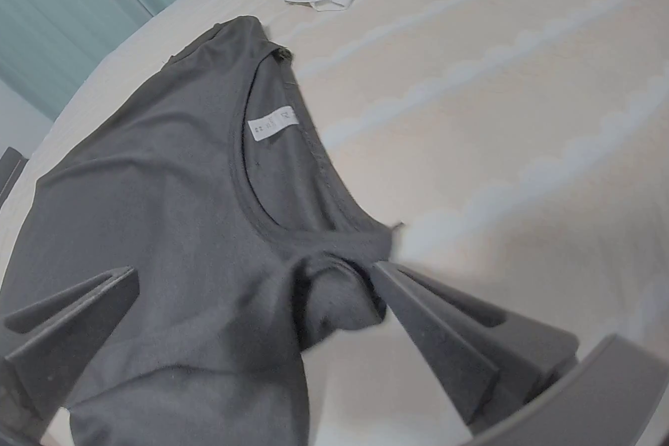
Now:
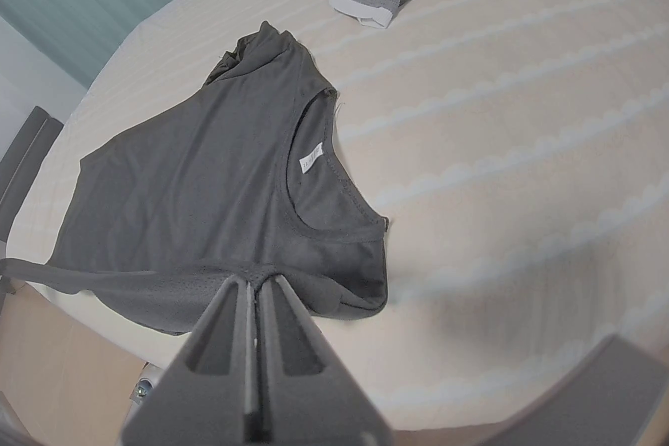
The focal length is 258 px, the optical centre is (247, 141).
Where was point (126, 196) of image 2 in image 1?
[51, 246]
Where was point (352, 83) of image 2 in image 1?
[309, 75]
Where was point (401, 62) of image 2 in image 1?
[373, 40]
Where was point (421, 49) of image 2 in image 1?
[397, 20]
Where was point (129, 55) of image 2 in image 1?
[90, 88]
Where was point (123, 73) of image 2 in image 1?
[80, 106]
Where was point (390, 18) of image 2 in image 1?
out of view
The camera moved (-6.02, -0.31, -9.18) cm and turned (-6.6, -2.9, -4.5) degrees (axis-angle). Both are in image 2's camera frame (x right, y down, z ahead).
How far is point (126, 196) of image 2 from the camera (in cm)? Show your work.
In image 1: (51, 246)
Lens distortion: too large to triangulate
Depth: about 40.7 cm
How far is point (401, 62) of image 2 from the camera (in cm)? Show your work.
In image 1: (373, 40)
Lens distortion: too large to triangulate
Depth: about 26.7 cm
